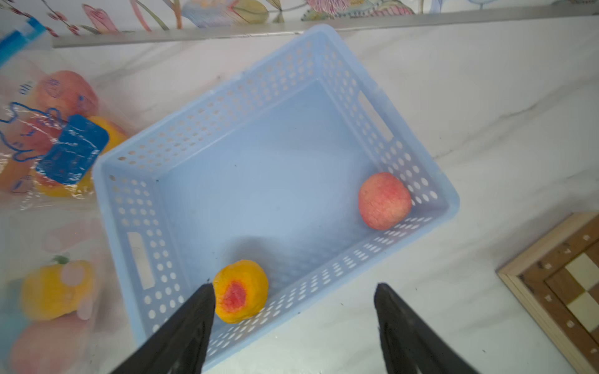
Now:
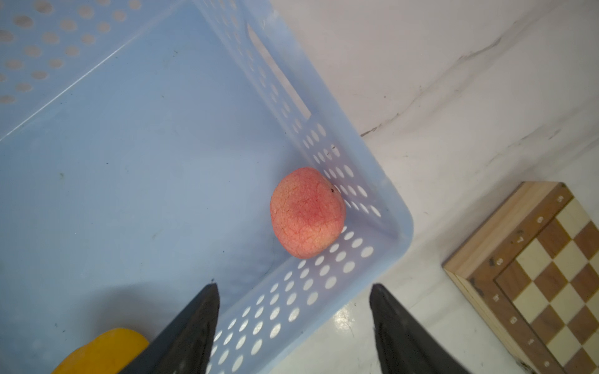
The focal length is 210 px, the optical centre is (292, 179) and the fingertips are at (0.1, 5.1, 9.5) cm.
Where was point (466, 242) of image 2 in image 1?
[518, 254]
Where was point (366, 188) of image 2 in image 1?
[427, 177]
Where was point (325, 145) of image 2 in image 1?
[400, 155]
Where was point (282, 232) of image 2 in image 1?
[369, 205]
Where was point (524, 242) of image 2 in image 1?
[572, 254]
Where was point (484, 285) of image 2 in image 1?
[534, 284]
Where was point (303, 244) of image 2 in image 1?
[383, 212]
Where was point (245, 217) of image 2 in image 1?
[337, 204]
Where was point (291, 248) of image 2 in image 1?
[373, 218]
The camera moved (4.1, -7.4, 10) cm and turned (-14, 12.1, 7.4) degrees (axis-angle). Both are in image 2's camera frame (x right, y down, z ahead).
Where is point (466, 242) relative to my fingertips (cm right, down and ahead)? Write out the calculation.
Match in image 1: (518, 254)
Lens distortion: small
Corrected for the turn = (518, 254) rotated by (14, -12.1, -7.4) degrees = (437, 171)
Shift in y = 171 − 242 = -71 px
Pixels from centre = 171 − 179 = -8 px
Depth = (focal length × move down − pixels from centre × move ahead) / shift = (210 × (-7.4) − (-8) × 10) / (-71) = (-1554 − (-80)) / (-71) = -1474 / (-71) = 20.8 cm
Right of the camera ≈ 17.3 cm
Down from the camera ≈ 5.8 cm
From the fingertips = (right, down, depth) − fingertips = (17.3, 5.8, 20.8) − (0.1, 5.1, 9.5) = (17.2, 0.7, 11.3) cm
Would the fingertips close on that exact spot? no
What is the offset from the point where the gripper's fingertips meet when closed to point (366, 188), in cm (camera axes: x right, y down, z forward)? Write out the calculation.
Match in image 1: (427, 177)
Lens distortion: small
Corrected for the turn = (427, 177) rotated by (14, -12.1, -7.4) degrees = (371, 114)
Shift in y = 114 − 188 = -74 px
Pixels from centre = 114 − 179 = -65 px
Depth = (focal length × move down − pixels from centre × move ahead) / shift = (210 × (-7.4) − (-65) × 10) / (-74) = (-1554 − (-650)) / (-74) = -904 / (-74) = 12.2 cm
Right of the camera = (x − centre x) × depth / focal length = (366 − 292) × 12.2 / 210 = 4.3 cm
Down from the camera = (y − centre y) × depth / focal length = (188 − 179) × 12.2 / 210 = 0.5 cm
From the fingertips = (right, down, depth) − fingertips = (4.3, 0.5, 12.2) − (0.1, 5.1, 9.5) = (4.2, -4.6, 2.7) cm
Would the fingertips close on that exact spot? no
